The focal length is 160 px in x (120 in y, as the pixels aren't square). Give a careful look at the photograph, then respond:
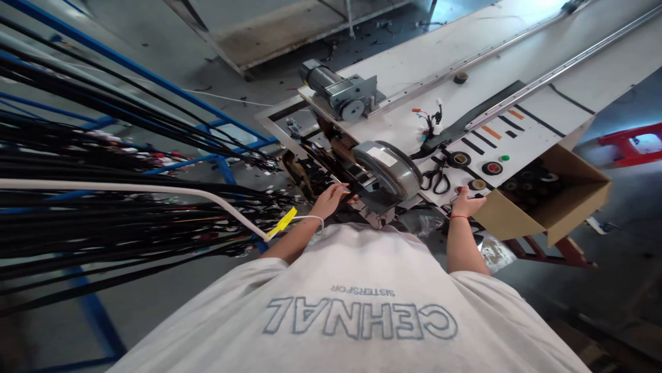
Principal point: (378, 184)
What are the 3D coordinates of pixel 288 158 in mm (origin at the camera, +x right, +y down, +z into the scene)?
(-559, -213, 1022)

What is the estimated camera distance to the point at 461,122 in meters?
0.441

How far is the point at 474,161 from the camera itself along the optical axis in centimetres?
56.1

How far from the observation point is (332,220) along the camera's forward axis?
554 millimetres

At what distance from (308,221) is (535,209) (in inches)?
43.07

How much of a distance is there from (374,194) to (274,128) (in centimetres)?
98.3

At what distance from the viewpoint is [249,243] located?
0.852 m

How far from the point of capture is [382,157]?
34.2cm

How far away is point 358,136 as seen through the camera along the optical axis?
1.842ft

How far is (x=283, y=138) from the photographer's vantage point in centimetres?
58.0

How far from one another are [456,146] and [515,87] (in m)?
0.228

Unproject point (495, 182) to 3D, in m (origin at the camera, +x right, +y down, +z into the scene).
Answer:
(0.401, -0.008, 0.559)

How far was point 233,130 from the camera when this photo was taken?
136.6 cm

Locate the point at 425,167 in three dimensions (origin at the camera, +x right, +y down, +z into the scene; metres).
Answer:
(0.158, -0.076, 0.543)

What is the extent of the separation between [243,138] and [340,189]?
61.76 inches

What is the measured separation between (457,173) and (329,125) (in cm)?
61.4

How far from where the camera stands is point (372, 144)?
0.368 metres

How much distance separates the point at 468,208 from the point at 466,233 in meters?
0.110
